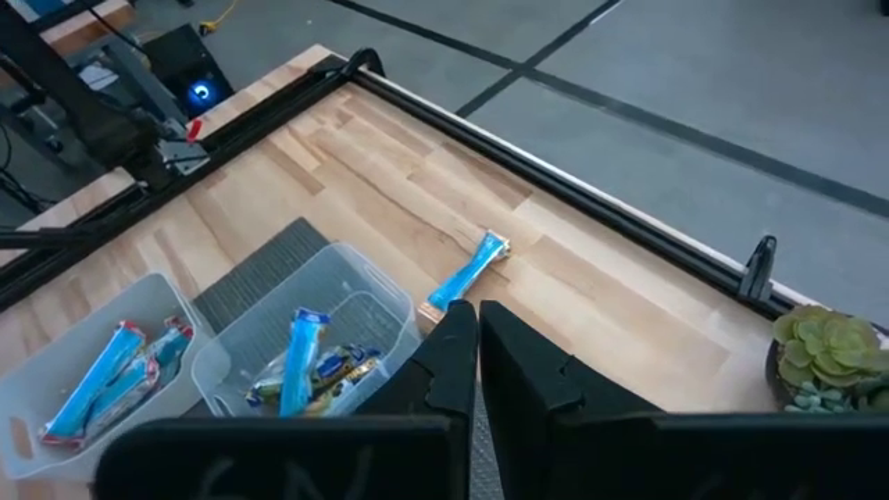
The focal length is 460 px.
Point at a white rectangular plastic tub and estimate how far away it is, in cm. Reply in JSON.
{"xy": [38, 384], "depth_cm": 48.7}
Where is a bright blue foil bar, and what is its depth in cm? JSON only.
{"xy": [492, 250], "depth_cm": 51.5}
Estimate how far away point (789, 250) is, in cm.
137.1
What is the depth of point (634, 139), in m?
1.784
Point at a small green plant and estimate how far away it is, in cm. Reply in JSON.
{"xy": [831, 354], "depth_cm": 33.0}
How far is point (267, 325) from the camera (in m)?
0.484
